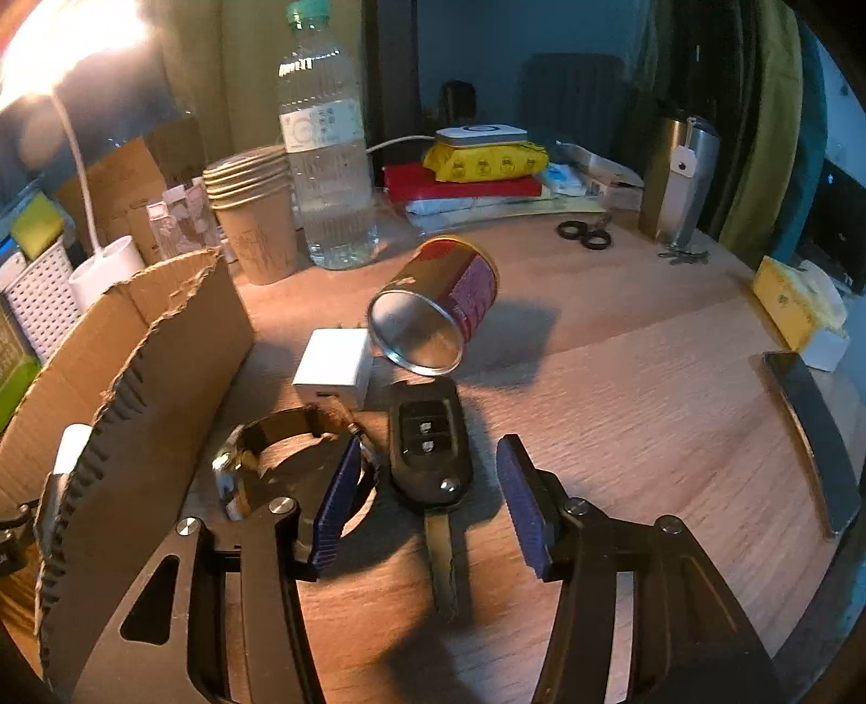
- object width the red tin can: 4.8 centimeters
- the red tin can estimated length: 7.9 centimeters
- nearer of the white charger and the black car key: the black car key
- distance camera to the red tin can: 14.7 centimeters
